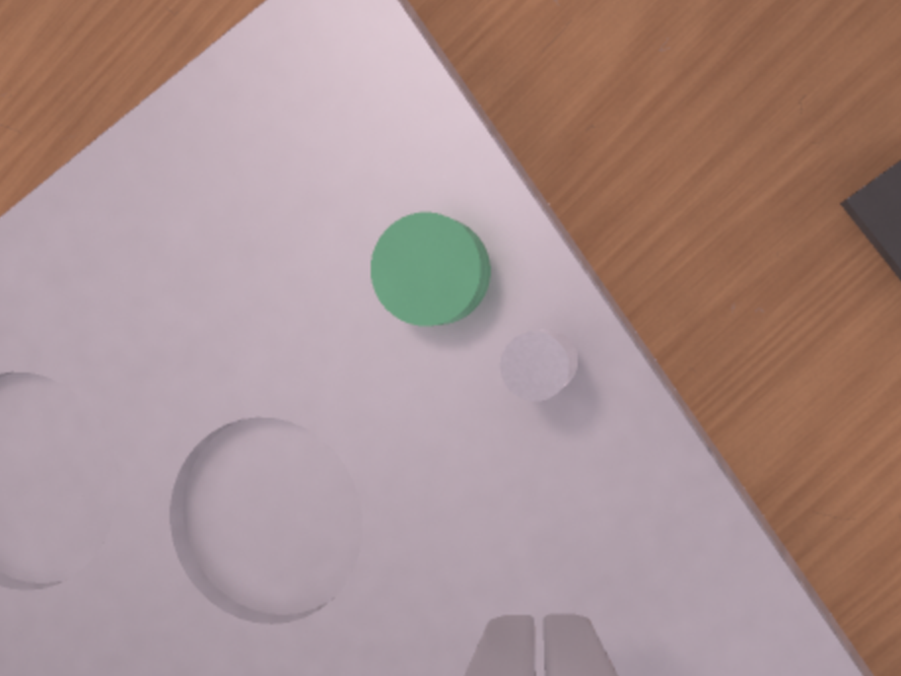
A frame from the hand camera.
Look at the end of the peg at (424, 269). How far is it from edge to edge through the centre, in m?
0.02
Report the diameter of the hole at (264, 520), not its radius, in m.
0.04
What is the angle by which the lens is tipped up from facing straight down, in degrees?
15
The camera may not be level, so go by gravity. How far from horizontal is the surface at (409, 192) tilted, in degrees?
0
